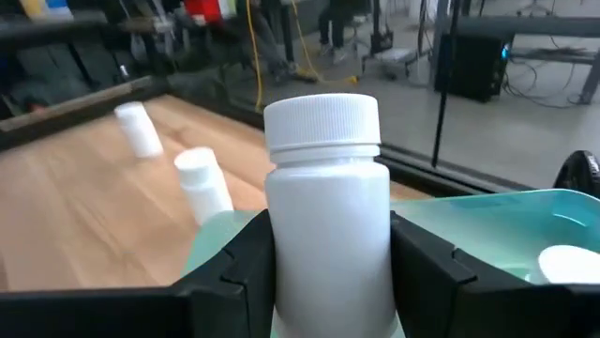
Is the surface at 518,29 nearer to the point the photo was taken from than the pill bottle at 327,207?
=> no
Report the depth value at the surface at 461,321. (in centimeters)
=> 5.8 centimeters
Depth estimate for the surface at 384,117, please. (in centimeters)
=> 238.3 centimeters
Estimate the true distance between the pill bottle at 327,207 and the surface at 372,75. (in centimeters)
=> 338.6 centimeters
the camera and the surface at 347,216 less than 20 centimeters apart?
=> yes
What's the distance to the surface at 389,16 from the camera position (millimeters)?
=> 3380 millimeters
